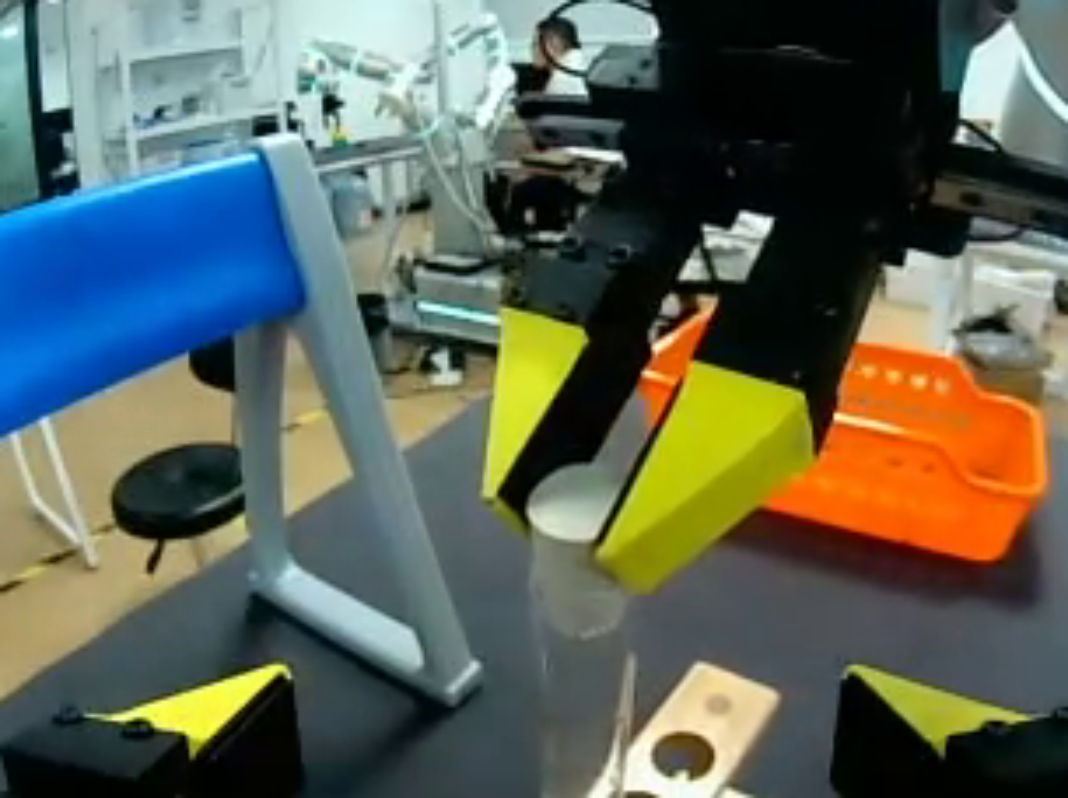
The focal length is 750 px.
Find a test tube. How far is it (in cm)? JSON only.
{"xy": [576, 596], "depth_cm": 12.5}
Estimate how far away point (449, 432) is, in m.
0.622
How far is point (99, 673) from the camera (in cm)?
35.8
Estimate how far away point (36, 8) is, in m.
3.940
